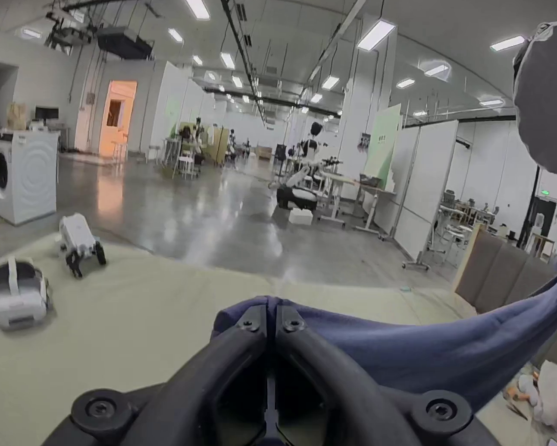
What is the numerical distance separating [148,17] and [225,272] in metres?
7.637

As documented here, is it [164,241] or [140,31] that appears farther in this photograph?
[140,31]

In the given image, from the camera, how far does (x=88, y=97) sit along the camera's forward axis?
4.858m

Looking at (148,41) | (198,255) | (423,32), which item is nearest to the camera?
(198,255)

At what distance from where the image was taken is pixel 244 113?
22.139ft

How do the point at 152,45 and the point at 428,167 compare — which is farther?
the point at 152,45

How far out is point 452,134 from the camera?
219.3 cm

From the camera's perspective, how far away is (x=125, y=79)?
203.50 inches

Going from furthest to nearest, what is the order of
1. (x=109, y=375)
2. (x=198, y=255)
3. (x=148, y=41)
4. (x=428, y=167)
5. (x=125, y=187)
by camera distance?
(x=148, y=41) > (x=125, y=187) > (x=428, y=167) > (x=198, y=255) > (x=109, y=375)

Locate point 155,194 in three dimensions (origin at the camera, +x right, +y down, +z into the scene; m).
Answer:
(-1.907, -0.418, 3.458)

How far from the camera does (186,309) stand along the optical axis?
67.1cm

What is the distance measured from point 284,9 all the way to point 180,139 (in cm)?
459.5

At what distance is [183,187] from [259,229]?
2.099m

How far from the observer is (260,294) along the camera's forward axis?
2.753 feet

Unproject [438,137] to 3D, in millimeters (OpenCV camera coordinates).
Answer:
(2002, -1013, 2500)

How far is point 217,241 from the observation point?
2399mm

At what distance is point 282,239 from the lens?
9.286 feet

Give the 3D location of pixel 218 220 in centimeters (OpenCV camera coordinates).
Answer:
(-74.5, -2.7, 299.5)

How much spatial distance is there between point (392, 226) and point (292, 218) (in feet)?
5.143

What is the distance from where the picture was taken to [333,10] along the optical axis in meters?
4.549

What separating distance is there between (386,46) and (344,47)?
1.203 meters

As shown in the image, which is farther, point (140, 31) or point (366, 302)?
point (140, 31)

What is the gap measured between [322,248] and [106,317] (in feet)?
8.037
